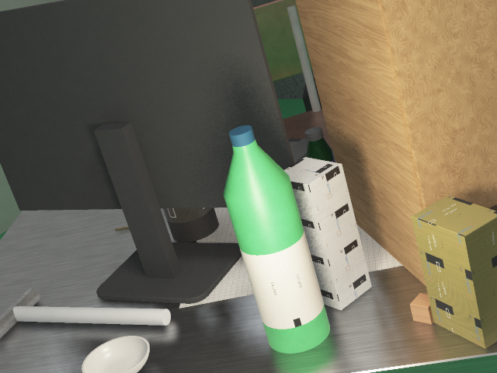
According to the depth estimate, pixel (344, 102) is 1.3 metres from the camera.
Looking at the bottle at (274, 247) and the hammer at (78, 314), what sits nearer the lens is the bottle.
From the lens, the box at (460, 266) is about 1.1 metres away.
